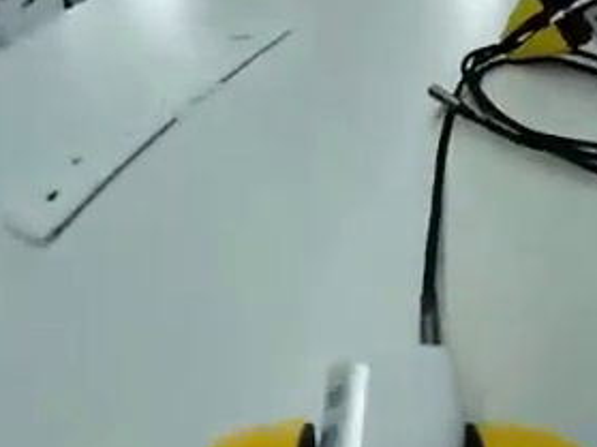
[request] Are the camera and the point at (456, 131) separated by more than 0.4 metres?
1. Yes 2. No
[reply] 2
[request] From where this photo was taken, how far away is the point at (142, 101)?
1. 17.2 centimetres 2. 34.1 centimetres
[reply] 2
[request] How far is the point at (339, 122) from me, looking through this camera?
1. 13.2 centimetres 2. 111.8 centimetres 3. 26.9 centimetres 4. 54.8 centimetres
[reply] 3
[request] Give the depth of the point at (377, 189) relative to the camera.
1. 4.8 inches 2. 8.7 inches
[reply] 2
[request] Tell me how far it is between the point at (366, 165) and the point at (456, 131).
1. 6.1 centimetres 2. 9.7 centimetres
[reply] 1
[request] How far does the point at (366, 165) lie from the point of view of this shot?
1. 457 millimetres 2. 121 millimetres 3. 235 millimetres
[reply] 3
